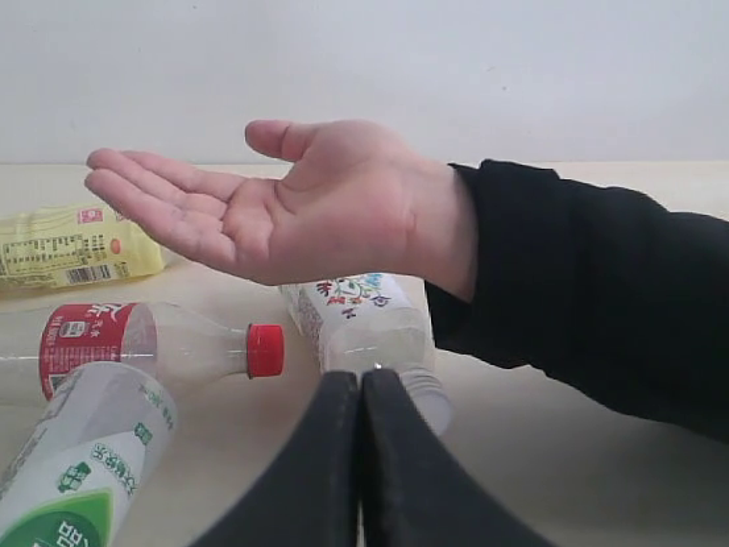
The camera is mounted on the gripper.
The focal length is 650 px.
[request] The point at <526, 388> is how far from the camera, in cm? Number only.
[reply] 40.8
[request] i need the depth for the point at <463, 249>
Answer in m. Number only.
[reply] 0.253
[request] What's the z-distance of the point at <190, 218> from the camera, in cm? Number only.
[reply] 26.9
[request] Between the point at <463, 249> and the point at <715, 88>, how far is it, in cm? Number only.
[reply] 50.6
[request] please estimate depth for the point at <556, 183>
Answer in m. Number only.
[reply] 0.263
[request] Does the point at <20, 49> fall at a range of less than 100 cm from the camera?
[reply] Yes
